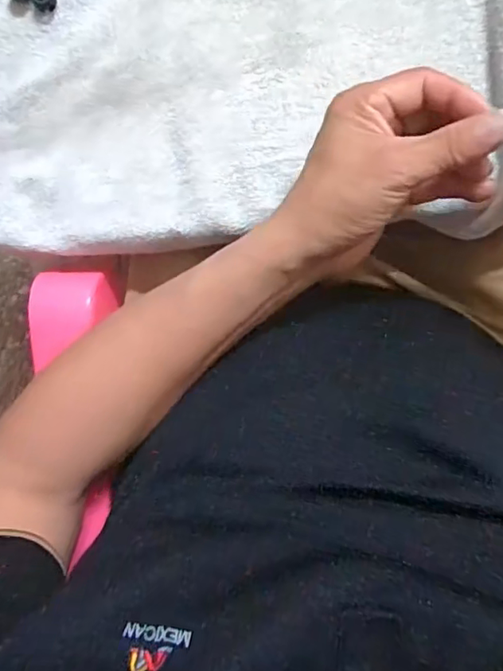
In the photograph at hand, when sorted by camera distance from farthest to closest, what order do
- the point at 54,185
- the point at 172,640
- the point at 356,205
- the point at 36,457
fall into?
the point at 54,185 > the point at 36,457 > the point at 356,205 > the point at 172,640

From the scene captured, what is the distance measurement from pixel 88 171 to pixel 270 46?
14.7cm

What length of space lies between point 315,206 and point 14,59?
0.762ft

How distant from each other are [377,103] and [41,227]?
0.235m

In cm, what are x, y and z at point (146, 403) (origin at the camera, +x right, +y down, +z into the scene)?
(-6.6, 4.1, 33.9)

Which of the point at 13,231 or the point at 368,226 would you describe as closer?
the point at 368,226

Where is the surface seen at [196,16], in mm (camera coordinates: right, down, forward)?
(-36, -209, 340)

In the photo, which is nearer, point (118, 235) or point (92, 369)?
point (92, 369)

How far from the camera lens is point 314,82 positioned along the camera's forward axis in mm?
352

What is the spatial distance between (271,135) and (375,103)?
0.291 feet

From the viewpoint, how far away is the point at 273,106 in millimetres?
355

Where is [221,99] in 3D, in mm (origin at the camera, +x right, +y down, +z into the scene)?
(-20, -157, 351)

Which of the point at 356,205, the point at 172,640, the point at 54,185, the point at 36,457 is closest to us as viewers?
the point at 172,640

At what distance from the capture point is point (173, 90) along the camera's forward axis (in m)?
0.348

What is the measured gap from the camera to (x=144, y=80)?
0.346 m

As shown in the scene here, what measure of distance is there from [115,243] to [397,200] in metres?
0.195

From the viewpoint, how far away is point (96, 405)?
33.4 centimetres

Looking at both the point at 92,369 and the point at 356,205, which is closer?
the point at 356,205

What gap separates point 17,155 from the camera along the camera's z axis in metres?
0.357

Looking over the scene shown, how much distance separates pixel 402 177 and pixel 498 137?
5.1 cm

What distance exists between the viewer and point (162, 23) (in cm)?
34.0

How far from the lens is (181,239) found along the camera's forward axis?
1.234 feet

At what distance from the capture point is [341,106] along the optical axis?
294 millimetres
